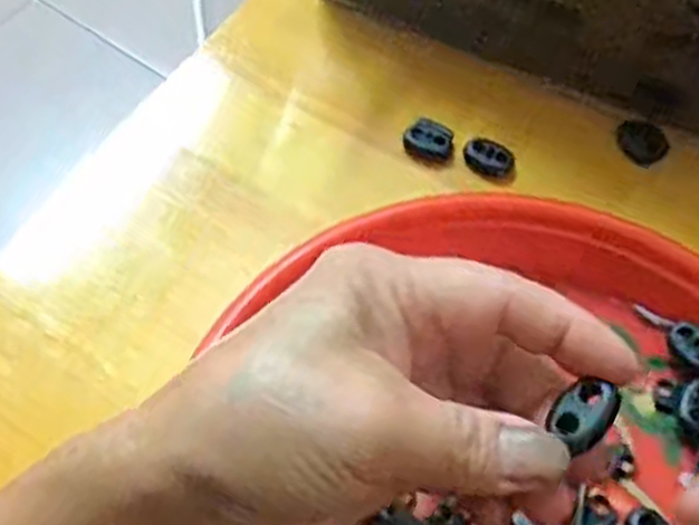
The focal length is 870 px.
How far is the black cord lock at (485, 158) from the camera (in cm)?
37.3
